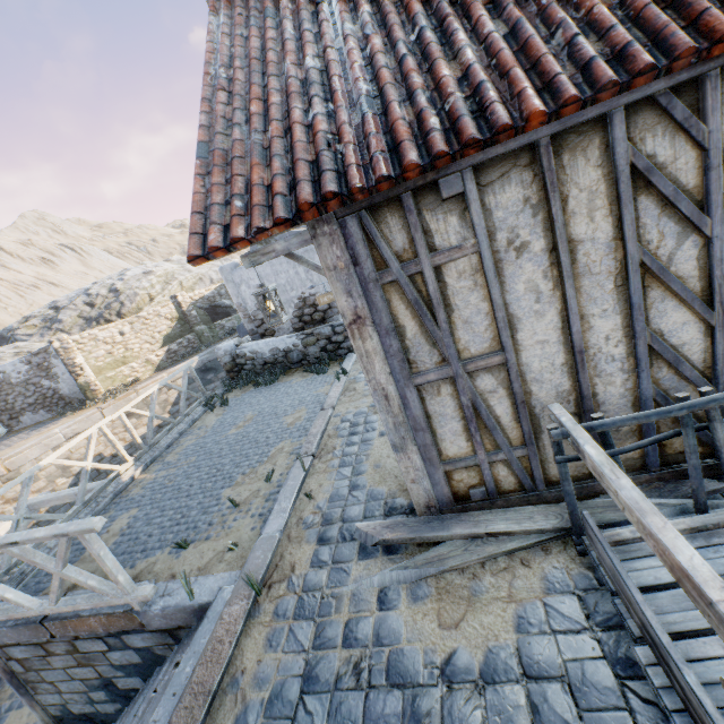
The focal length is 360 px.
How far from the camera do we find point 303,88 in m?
3.08

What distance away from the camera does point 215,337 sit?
21.0 meters

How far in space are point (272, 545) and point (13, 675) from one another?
14.7 feet

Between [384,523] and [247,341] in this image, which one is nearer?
[384,523]

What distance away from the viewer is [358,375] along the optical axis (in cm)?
790

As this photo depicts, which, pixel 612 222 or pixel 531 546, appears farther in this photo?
pixel 531 546

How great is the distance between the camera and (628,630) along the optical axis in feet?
6.99

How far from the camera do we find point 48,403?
16.7 metres

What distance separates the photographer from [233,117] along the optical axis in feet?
10.5

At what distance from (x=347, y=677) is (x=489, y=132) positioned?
12.1 ft

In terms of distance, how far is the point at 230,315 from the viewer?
883 inches

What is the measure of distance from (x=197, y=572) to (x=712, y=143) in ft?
18.4

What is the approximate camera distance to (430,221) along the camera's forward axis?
8.31ft

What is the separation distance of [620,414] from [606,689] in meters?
1.78

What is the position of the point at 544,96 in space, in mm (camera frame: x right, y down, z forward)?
(1082, -1572, 2145)

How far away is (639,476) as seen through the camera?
3006 millimetres

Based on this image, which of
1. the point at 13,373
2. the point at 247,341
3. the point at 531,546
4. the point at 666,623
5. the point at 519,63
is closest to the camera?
the point at 666,623

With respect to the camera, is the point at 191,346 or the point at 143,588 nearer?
the point at 143,588

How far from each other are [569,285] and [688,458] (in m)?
1.42

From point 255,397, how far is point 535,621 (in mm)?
7619

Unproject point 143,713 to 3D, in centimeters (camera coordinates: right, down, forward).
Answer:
(-202, 324, 334)

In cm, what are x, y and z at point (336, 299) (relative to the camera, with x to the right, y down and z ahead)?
(-20, -49, 282)

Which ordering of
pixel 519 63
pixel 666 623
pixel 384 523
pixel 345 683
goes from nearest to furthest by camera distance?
pixel 666 623, pixel 519 63, pixel 345 683, pixel 384 523
